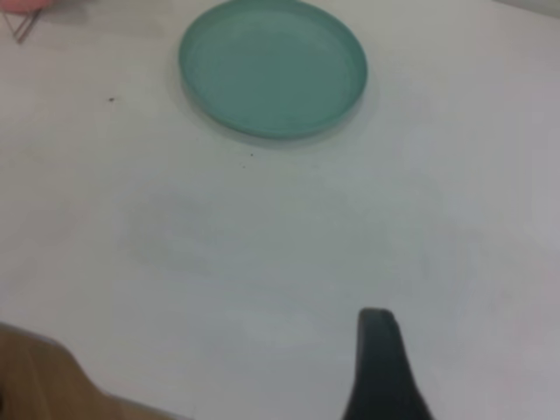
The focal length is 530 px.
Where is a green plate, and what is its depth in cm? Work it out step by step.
Location: (275, 67)
Opposite edges: (181, 69), (367, 69)
Size in the image = 367 - 181 = 186 px
Actual size ≈ 20.1 cm
Depth = focal length * actual size / size in the image = 530 * 20.1 / 186 = 57.3 cm
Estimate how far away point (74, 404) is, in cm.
39.5
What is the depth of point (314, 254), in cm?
47.7
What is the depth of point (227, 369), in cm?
41.8
